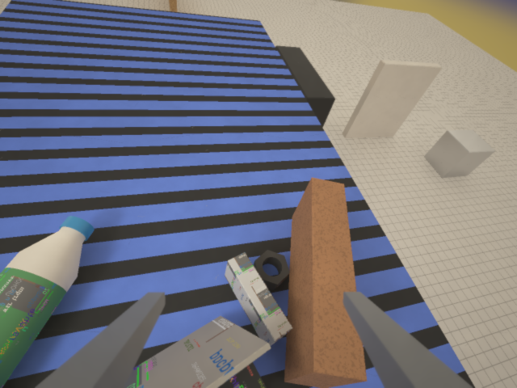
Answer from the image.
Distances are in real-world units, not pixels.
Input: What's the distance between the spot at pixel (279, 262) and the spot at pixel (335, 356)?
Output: 13.2 cm
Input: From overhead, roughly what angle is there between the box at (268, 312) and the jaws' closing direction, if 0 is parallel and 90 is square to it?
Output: 57°
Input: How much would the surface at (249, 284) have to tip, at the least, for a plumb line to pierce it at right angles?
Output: 1°
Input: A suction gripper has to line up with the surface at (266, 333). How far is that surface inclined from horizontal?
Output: 89°
